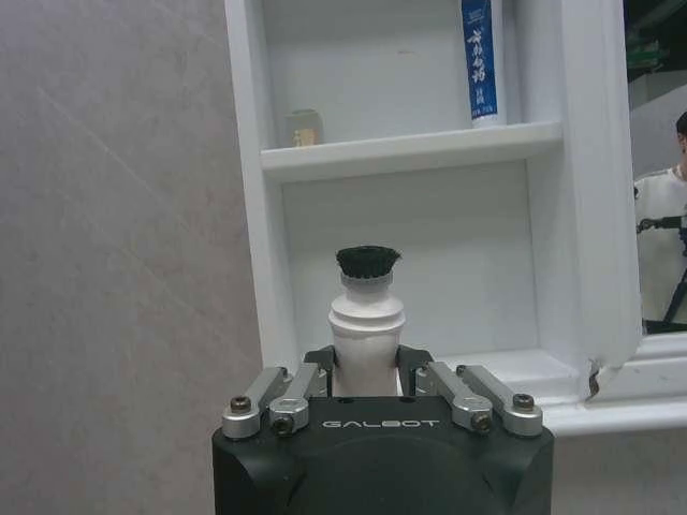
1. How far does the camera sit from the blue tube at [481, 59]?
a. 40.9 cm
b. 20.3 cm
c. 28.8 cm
a. 40.9 cm
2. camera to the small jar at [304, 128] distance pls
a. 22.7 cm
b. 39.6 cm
b. 39.6 cm
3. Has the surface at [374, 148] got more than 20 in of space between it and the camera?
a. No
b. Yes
a. No
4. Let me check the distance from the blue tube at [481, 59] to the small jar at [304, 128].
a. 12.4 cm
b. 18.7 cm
b. 18.7 cm
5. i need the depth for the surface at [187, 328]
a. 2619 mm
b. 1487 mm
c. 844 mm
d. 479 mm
d. 479 mm
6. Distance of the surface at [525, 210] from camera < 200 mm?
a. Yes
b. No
b. No
